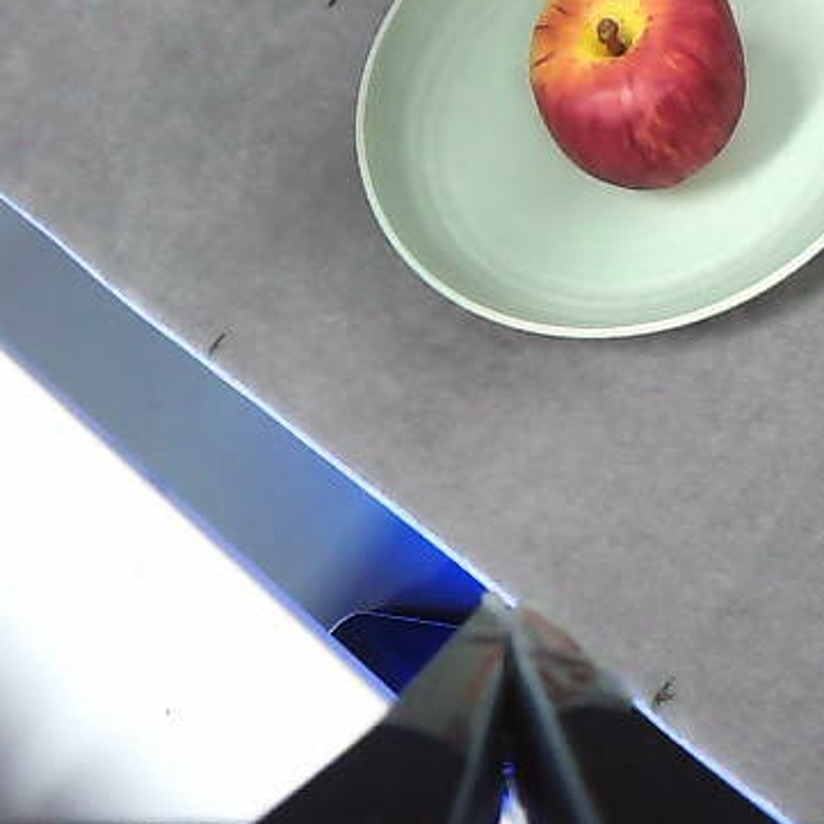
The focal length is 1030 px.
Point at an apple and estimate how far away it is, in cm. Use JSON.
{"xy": [640, 65], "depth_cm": 32.3}
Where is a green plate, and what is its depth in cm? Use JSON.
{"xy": [496, 181], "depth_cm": 39.8}
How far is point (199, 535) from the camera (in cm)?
38.0
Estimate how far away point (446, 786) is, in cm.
8.6
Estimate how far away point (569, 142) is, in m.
0.347
